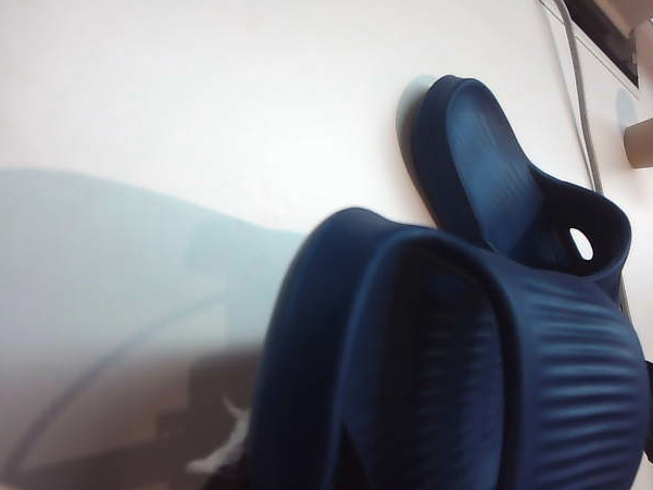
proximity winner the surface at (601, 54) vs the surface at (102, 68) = surface at (102, 68)
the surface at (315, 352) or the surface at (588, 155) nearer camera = surface at (315, 352)
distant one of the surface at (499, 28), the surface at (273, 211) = surface at (499, 28)
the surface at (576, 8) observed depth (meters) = 0.532
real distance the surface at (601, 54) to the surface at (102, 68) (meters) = 0.569
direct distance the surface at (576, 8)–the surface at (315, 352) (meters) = 0.586
